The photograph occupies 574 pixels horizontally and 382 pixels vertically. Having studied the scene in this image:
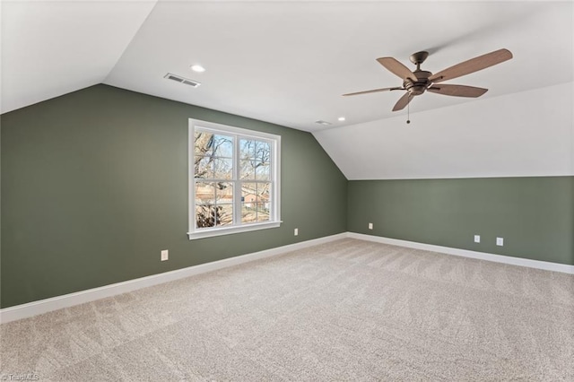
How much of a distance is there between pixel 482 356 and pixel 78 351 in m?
3.02

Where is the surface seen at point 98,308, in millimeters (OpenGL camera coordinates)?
(-1919, -1199, -2635)

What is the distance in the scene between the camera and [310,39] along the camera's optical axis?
6.59ft

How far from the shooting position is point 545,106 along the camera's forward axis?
3182 mm

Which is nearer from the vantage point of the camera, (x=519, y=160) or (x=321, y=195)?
(x=519, y=160)

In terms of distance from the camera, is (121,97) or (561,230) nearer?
(121,97)

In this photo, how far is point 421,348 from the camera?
2.01m

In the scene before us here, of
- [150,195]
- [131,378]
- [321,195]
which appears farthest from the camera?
[321,195]

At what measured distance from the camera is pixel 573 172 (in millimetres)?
3740

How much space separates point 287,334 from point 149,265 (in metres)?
2.04

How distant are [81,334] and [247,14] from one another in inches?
111

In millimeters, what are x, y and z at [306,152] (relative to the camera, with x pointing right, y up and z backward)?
(399, 788, -5359)

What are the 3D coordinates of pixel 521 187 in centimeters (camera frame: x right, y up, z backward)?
(379, 5, -418)

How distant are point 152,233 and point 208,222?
0.84m

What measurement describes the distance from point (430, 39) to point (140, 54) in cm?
239

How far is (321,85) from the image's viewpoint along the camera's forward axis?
2.95 m

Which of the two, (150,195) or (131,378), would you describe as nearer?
(131,378)

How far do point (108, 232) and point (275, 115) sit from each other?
279cm

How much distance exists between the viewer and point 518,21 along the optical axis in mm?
1797

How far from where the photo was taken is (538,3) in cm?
162

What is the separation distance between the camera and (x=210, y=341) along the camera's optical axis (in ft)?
6.88

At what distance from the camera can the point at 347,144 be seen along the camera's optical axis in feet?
17.5

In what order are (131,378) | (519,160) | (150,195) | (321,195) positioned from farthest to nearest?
(321,195) > (519,160) > (150,195) > (131,378)
